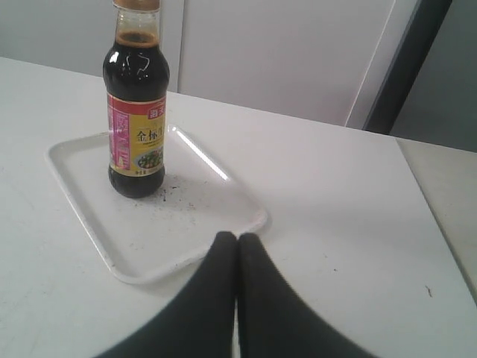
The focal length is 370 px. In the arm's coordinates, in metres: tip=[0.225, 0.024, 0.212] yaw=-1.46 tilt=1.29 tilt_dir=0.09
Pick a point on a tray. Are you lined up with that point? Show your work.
Tray: at (83, 202)
Where the gripper would land if lowered straight down: below the picture
Gap right in the picture ~ -0.154 m
Gap up in the picture ~ 0.238 m
Picture right, in the arm's axes = (cos(yaw), sin(yaw)) = (cos(-1.46), sin(-1.46)) = (0.111, -0.994)
Picture up, in the arm's axes = (-sin(yaw), cos(yaw)) = (0.994, 0.111)
Move = gap right * picture right + gap up * picture up = -0.154 * (0.111, -0.994) + 0.238 * (0.994, 0.111) = (0.219, 0.179) m
Target = tip + move = (0.225, 0.024) + (0.219, 0.179) = (0.444, 0.203) m
Distance to move = sqrt(0.219**2 + 0.179**2) = 0.283 m
Lined up (within 0.02 m)? 0.283 >= 0.02, so no
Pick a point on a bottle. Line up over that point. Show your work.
Bottle: at (136, 120)
Where the gripper would land if lowered straight down: below the picture
Gap right in the picture ~ -0.092 m
Gap up in the picture ~ 0.252 m
Picture right, in the arm's axes = (cos(yaw), sin(yaw)) = (cos(-1.46), sin(-1.46)) = (0.111, -0.994)
Picture up, in the arm's axes = (-sin(yaw), cos(yaw)) = (0.994, 0.111)
Move = gap right * picture right + gap up * picture up = -0.092 * (0.111, -0.994) + 0.252 * (0.994, 0.111) = (0.240, 0.119) m
Target = tip + move = (0.225, 0.024) + (0.240, 0.119) = (0.465, 0.143) m
Distance to move = sqrt(0.240**2 + 0.119**2) = 0.268 m
Already lined up (within 0.02 m)? 0.268 >= 0.02, so no
